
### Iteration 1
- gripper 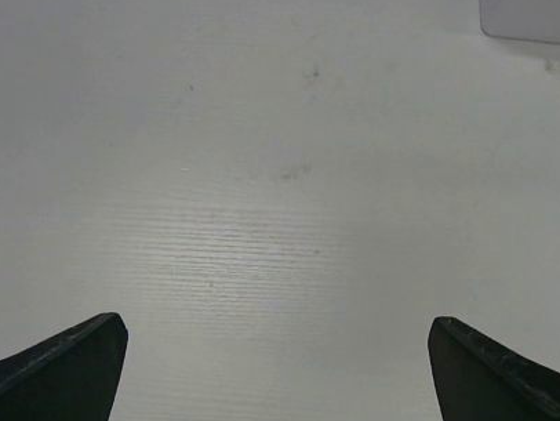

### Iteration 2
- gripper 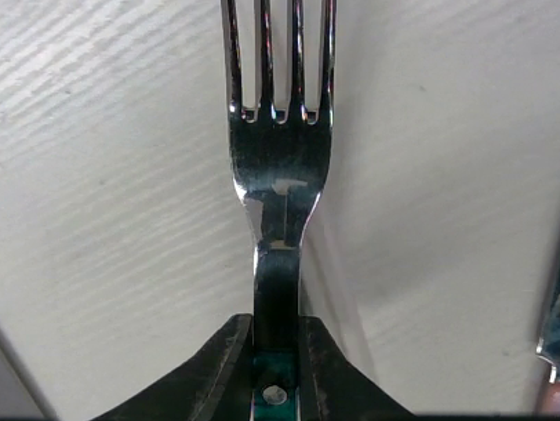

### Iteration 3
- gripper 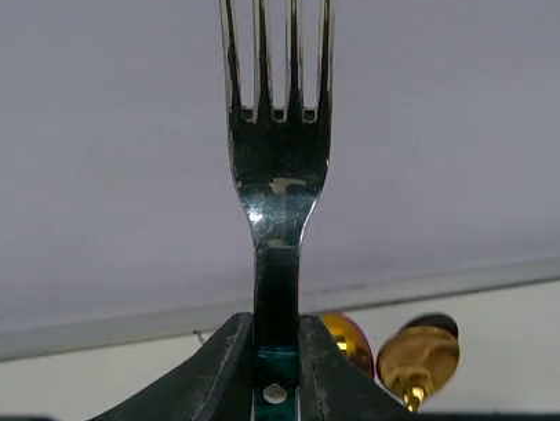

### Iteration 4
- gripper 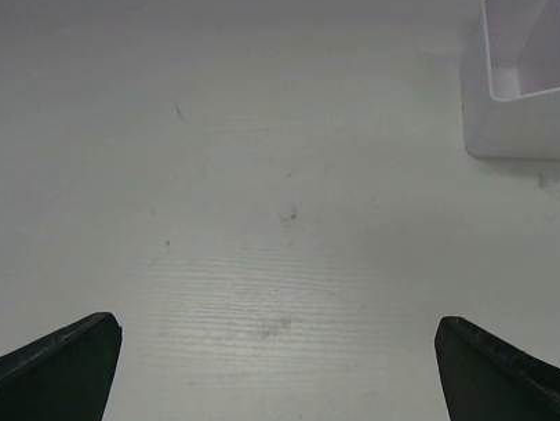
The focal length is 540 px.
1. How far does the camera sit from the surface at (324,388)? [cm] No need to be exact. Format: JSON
{"estimate_cm": 35}
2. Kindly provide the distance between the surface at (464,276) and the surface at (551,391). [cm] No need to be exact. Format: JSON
{"estimate_cm": 30}
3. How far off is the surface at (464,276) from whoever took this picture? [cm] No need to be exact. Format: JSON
{"estimate_cm": 38}
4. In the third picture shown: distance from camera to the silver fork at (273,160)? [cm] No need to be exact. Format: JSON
{"estimate_cm": 13}
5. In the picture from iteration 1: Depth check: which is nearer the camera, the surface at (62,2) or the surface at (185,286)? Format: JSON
{"estimate": "surface at (185,286)"}
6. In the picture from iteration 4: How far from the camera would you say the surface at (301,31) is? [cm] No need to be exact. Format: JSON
{"estimate_cm": 48}
